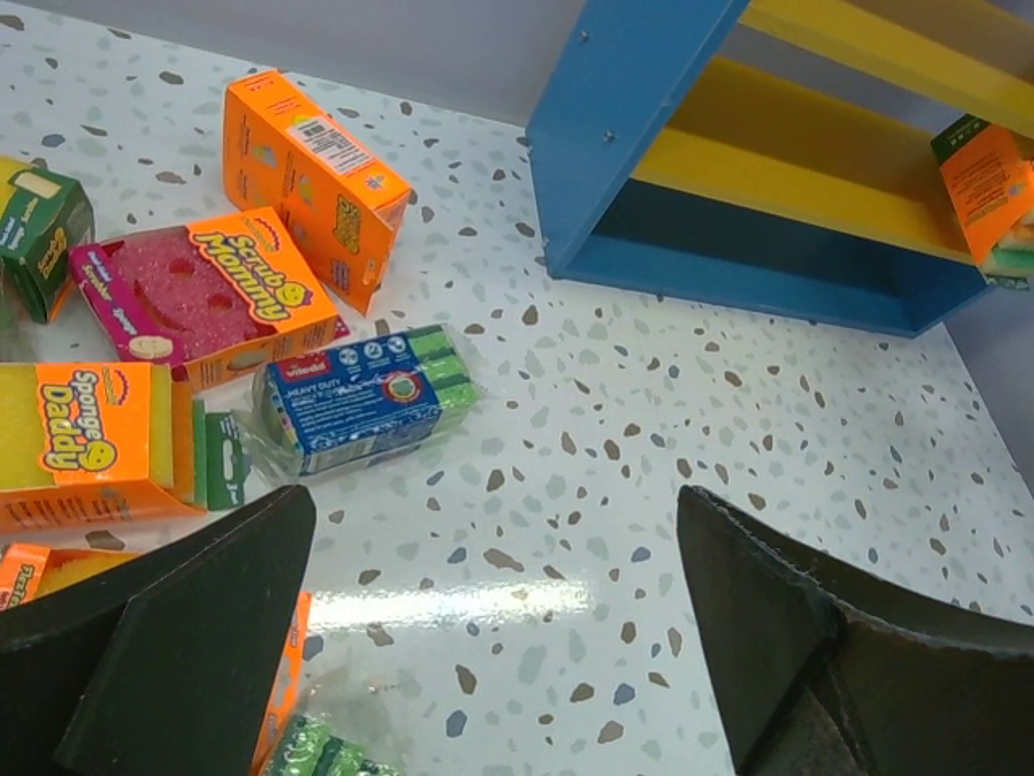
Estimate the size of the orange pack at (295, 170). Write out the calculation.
True span ≈ 15.1 cm
Edges: (225, 109), (389, 253)
Span in the image = √((389 - 225)² + (253 - 109)²) = 218 px
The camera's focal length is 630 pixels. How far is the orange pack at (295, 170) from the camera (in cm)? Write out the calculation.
Depth = focal length · true span / span in the image = 630 · 15.1 / 218 = 43.6 cm
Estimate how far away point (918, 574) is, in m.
0.595
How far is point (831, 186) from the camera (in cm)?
58.9
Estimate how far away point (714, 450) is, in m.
0.570
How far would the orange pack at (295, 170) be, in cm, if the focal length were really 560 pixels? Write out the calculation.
Depth = focal length · true span / span in the image = 560 · 15.1 / 218 = 38.8 cm
